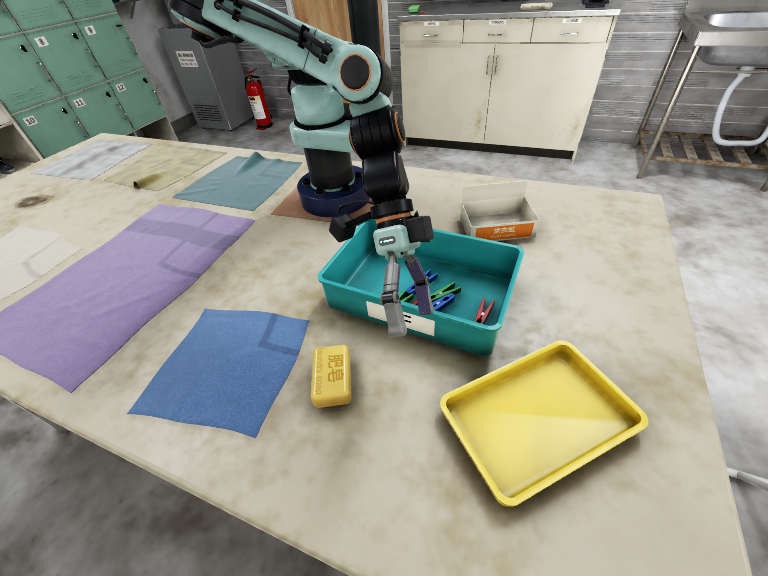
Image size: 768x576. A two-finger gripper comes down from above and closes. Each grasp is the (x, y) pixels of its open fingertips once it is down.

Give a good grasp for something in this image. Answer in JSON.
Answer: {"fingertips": [[307, 382], [358, 375]]}

